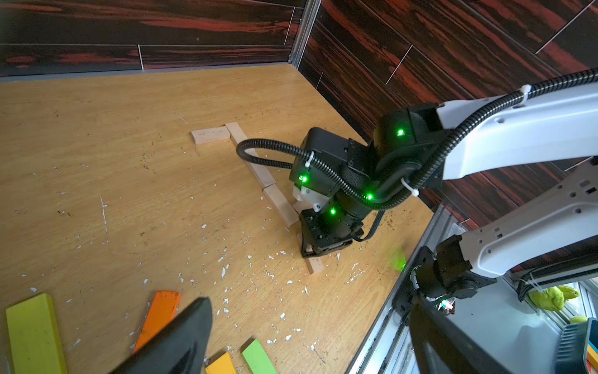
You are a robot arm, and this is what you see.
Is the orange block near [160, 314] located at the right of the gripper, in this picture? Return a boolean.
False

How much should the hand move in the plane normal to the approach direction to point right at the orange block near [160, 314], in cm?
18.6cm to the left / 16.8cm down

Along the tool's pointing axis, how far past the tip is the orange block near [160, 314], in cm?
Approx. 10.9cm

